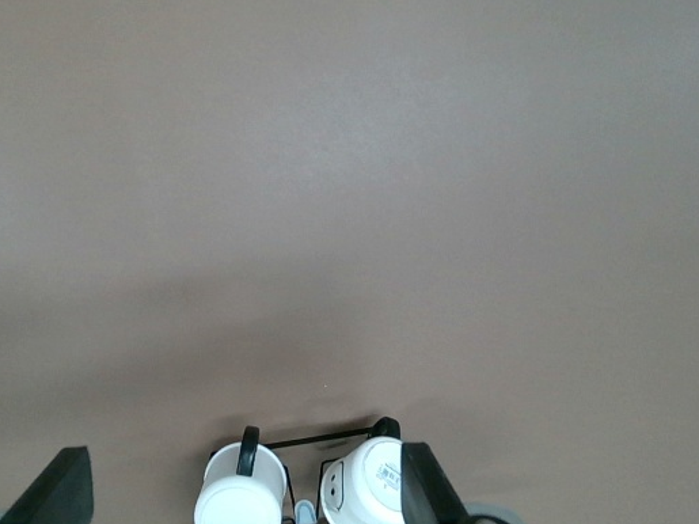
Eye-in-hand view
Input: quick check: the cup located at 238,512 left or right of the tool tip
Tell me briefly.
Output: Left for the cup located at 238,512.
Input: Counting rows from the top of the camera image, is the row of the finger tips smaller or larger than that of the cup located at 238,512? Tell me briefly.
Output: The row number is smaller for the finger tips.
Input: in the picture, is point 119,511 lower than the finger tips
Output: Yes.
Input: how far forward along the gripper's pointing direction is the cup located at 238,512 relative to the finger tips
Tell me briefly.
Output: I'd say 33.3 centimetres.
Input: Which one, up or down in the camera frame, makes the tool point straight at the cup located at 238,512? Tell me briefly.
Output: The gripper should go down.
